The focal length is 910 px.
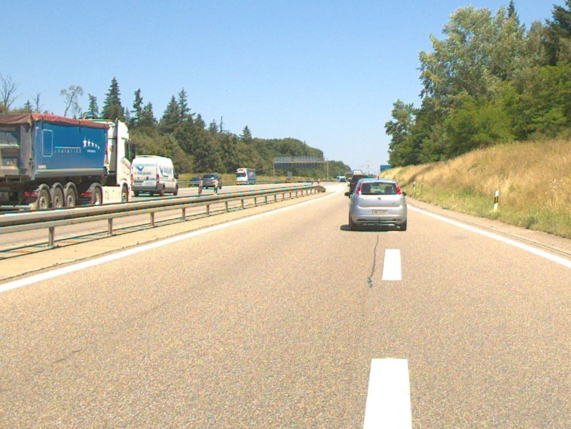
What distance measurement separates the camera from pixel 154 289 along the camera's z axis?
12.7 m

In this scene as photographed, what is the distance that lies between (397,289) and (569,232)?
38.0ft

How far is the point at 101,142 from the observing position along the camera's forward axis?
1516 inches

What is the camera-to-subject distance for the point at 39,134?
100 ft

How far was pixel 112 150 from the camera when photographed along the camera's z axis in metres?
38.7

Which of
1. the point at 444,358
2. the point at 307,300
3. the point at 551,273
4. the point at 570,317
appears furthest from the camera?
the point at 551,273

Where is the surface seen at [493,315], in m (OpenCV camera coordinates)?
(2.37, 1.10, 10.20)

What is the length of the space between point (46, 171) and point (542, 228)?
53.9 ft

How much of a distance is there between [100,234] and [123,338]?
1570cm

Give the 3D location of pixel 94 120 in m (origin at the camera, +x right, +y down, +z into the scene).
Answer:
(-7.96, -3.76, 38.64)

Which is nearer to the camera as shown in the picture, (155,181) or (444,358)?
(444,358)

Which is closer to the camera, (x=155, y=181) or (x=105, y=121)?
(x=105, y=121)

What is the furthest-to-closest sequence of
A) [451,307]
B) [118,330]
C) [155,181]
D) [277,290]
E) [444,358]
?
[155,181], [277,290], [451,307], [118,330], [444,358]

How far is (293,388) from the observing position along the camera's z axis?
6.73 metres

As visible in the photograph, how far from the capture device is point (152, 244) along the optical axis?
20458 mm

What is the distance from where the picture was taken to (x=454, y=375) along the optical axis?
23.4ft

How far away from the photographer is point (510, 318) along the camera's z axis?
9.93 metres

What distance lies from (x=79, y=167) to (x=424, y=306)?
1005 inches

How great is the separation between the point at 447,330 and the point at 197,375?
10.0ft

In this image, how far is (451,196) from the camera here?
168ft

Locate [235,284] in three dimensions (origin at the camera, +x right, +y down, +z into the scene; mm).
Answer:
(-710, 955, 13355)

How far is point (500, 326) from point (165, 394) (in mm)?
4164

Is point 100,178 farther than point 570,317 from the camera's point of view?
Yes
